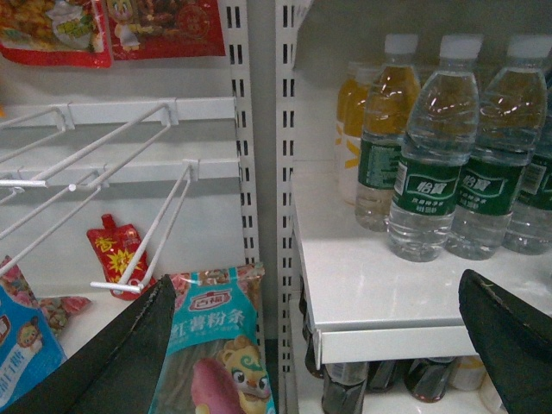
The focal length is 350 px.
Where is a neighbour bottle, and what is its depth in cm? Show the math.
Pixel: (442, 127)
Opposite edges: (406, 258), (467, 34)
Size in pixels = sqrt((467 - 406)**2 + (258 - 34)**2) = 232 px
True size ~ 22.4 cm
Depth = focal length * true size / size in pixels = 350 * 22.4 / 232 = 33.8 cm
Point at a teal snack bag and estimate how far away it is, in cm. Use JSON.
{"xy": [31, 353], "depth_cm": 41.3}
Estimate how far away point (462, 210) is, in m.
0.37
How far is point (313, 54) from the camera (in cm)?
51.1
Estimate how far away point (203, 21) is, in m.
0.42
